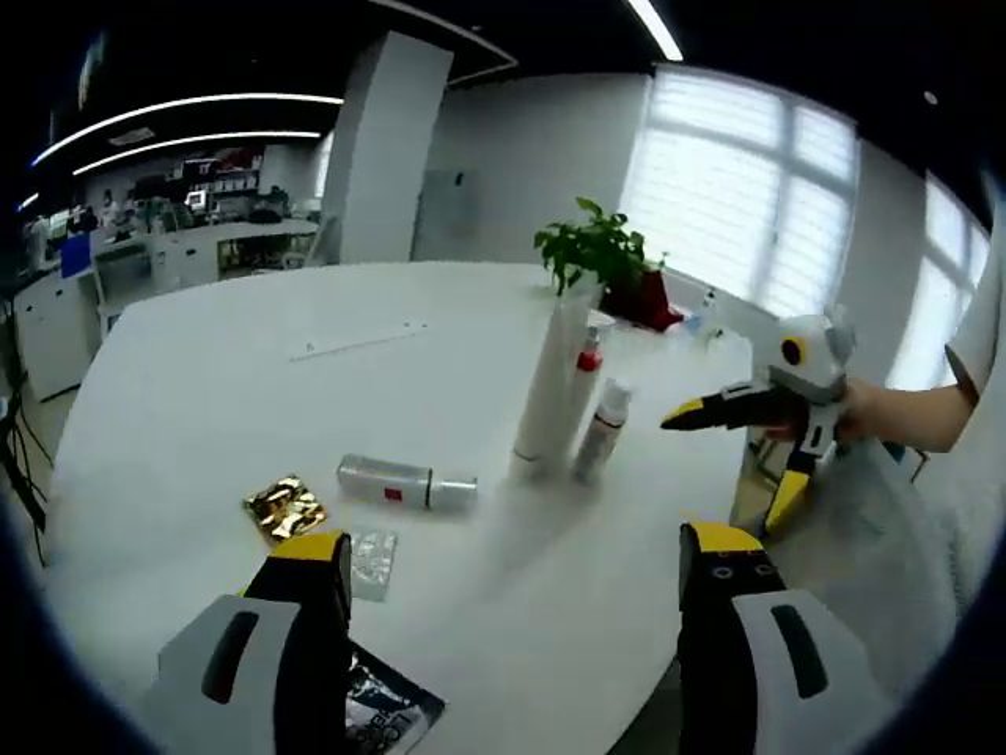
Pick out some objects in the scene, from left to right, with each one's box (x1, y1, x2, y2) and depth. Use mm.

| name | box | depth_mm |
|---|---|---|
| gold foil packet | [244, 475, 327, 541] | 222 |
| clear plastic packet | [351, 530, 398, 602] | 221 |
| tall white bottle | [512, 278, 597, 478] | 297 |
| green potted plant | [534, 197, 681, 332] | 924 |

